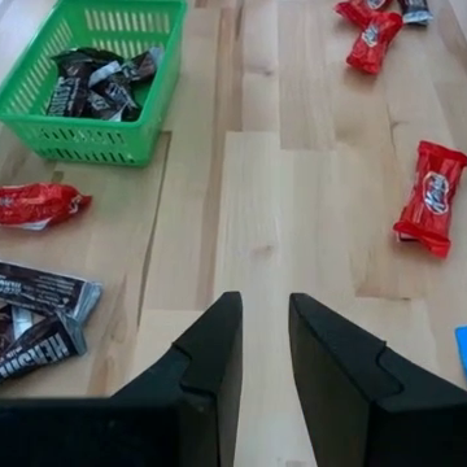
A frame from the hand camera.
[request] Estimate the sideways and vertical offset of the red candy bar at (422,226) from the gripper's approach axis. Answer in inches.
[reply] Shift 4.5 in to the right and 1.2 in down.
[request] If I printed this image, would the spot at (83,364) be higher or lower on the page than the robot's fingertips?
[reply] The spot at (83,364) is lower in the image.
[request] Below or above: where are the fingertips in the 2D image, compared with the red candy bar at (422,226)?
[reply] The fingertips appear below the red candy bar at (422,226) in the 2D image.
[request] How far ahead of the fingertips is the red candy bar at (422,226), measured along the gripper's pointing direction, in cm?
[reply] About 16.0 cm along the axis.
